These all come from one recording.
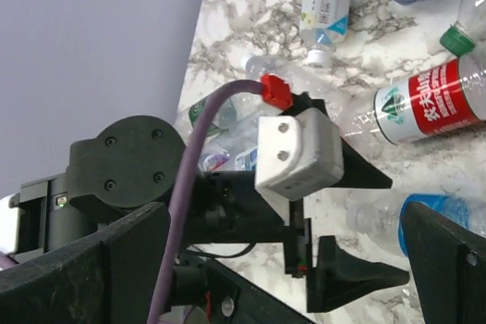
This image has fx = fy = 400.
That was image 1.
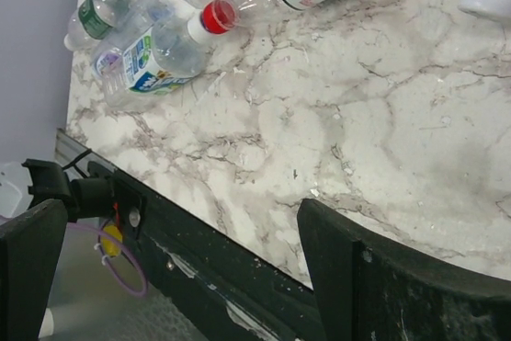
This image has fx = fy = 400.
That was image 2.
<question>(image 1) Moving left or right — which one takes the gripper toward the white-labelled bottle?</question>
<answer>right</answer>
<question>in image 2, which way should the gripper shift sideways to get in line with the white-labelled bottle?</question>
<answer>left</answer>
